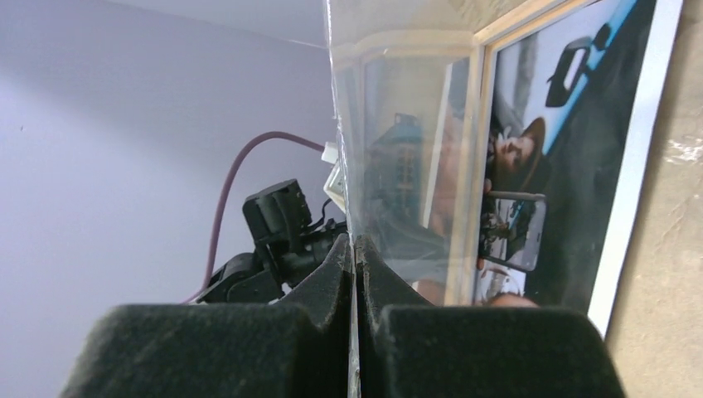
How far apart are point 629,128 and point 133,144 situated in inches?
31.96

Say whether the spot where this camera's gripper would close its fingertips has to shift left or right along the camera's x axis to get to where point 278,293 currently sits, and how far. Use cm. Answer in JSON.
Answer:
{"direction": "left", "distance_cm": 8.6}

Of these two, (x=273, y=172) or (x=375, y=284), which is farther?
(x=273, y=172)

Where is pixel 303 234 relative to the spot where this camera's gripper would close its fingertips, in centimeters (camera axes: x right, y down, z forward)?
(-6.0, 1.8, 25.6)

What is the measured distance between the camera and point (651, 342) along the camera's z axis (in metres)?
0.215

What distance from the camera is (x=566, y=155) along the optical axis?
28.3 centimetres

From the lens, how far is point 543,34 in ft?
1.044

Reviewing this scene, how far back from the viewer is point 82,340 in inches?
27.11

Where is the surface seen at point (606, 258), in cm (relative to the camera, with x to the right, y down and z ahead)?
(17.0, 3.6, 24.3)

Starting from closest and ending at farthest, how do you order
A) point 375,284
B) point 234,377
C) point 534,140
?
point 234,377, point 375,284, point 534,140

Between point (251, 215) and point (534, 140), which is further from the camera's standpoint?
point (251, 215)

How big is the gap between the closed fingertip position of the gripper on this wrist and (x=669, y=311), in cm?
19.8

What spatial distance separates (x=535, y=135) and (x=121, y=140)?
2.491 feet

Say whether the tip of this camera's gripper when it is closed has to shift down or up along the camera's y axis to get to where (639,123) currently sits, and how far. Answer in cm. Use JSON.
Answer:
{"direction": "up", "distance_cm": 6.8}

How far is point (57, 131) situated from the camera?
2.278ft

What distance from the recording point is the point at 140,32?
735mm

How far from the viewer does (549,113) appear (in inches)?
11.99

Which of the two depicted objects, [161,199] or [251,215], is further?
[161,199]

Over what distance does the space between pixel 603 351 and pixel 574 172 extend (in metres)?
0.284

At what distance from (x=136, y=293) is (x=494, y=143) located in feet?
2.371

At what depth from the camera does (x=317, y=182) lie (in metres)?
0.828

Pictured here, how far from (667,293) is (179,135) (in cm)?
80.4

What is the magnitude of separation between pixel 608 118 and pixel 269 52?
73.1cm

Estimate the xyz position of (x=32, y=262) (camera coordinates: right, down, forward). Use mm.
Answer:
(-618, 109, 676)

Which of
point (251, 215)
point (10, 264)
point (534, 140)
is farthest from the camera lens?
point (10, 264)

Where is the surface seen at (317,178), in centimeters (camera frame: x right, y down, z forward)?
(-9.4, -6.0, 82.8)

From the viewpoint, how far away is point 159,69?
0.745 meters
